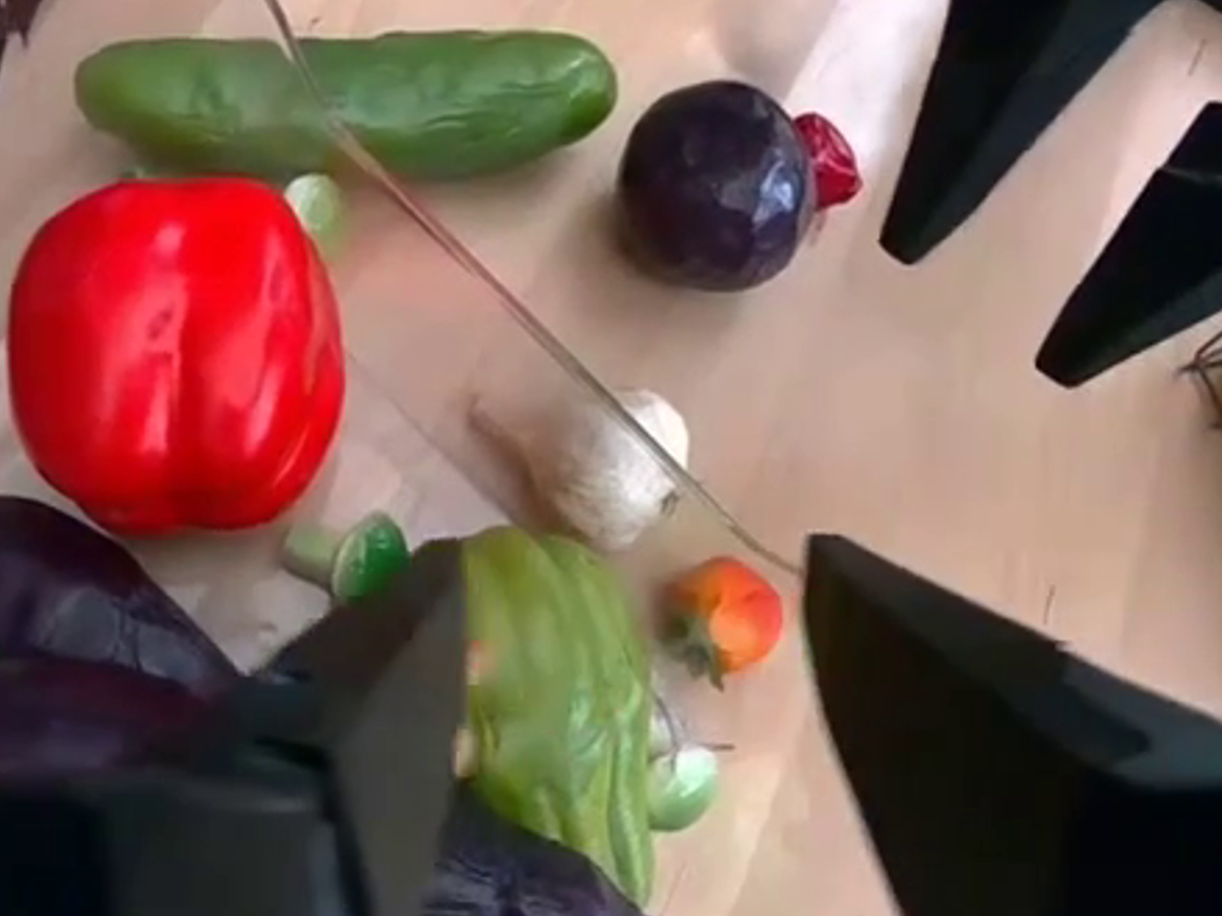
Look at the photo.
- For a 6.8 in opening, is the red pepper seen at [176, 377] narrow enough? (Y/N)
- Y
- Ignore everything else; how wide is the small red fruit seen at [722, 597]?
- My estimate is 1.3 in.
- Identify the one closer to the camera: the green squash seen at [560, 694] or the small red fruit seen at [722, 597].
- The green squash is closest.
